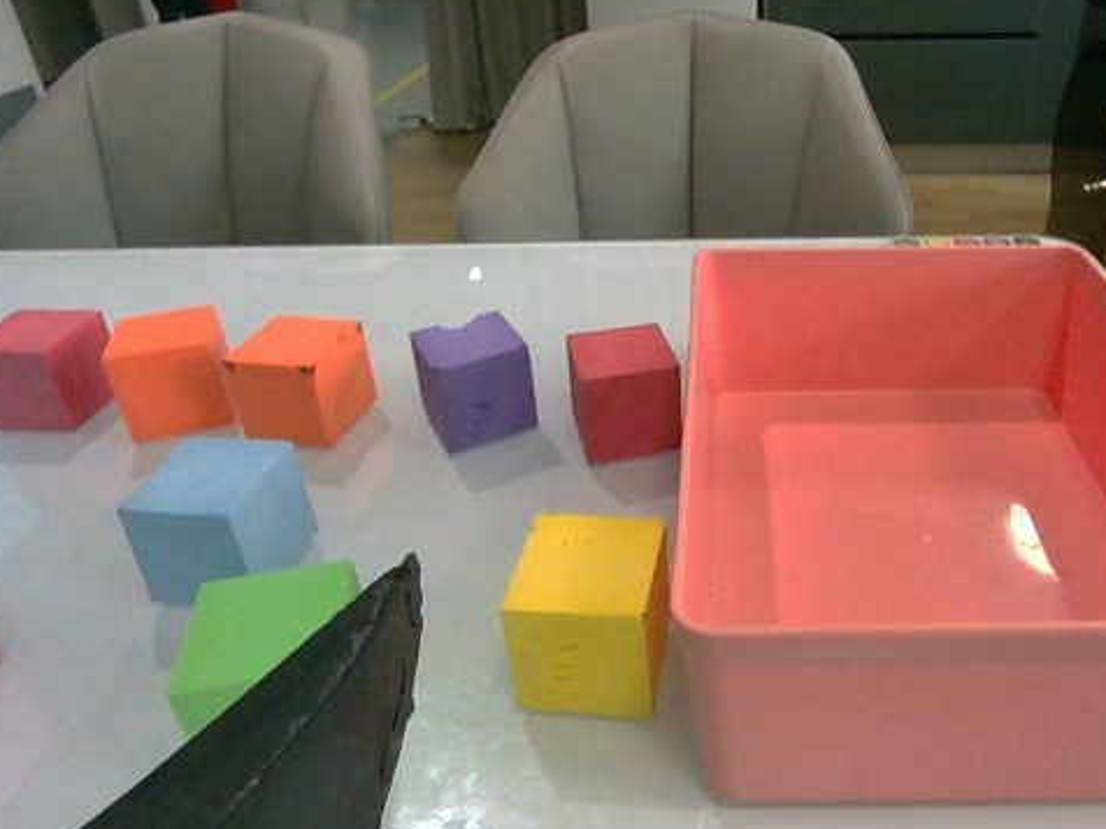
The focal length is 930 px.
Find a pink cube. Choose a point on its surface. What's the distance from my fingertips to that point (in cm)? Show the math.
Where the fingertips would meet: pixel (763, 578), depth ~ 10.0 cm
Pink cube: pixel (31, 370), depth ~ 58.4 cm
Ahead = object depth - fingertip depth = 58.4 - 10.0 = 48.4 cm
Right of the fingertips ~ -42.8 cm
Down from the fingertips ~ -2.3 cm
Total distance = sqrt(ahead**2 + right**2 + down**2) = sqrt(48.4**2 + (-42.8)**2 + (-2.3)**2) = 64.7 cm
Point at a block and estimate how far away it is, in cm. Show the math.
Pixel: (589, 586)
Opposite edges: (581, 712), (589, 517)
Size in the image = sqrt((589 - 581)**2 + (712 - 517)**2) = 195 px
Real size ~ 8.4 cm
Distance from the camera = focal length * real size / size in the image = 930 * 8.4 / 195 = 40.1 cm
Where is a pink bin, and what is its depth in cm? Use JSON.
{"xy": [960, 477], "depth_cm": 55.1}
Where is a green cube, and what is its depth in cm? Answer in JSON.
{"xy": [249, 621], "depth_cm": 36.7}
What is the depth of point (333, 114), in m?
0.994
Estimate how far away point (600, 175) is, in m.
1.039
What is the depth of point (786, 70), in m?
1.009
